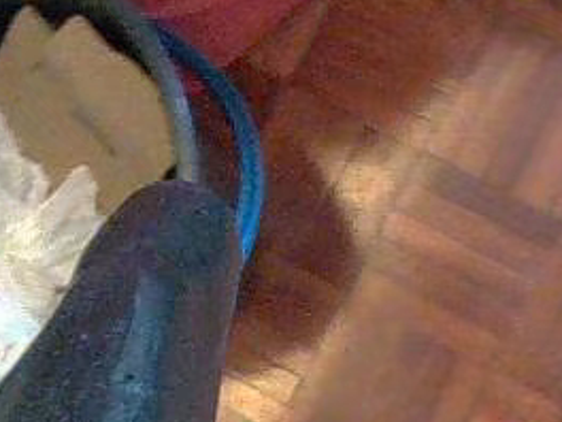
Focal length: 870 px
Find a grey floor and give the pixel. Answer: I'd need a view that shows the grey floor, and this one doesn't.
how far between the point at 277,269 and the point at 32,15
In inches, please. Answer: Best guess: 10.7 inches.
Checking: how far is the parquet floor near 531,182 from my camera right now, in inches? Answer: The parquet floor near 531,182 sits about 25.6 inches away.
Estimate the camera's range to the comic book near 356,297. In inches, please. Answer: I'd need a view that shows the comic book, and this one doesn't.
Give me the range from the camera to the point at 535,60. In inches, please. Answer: Roughly 25.8 inches.
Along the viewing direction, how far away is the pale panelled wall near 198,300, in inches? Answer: I can't find the pale panelled wall in this picture.
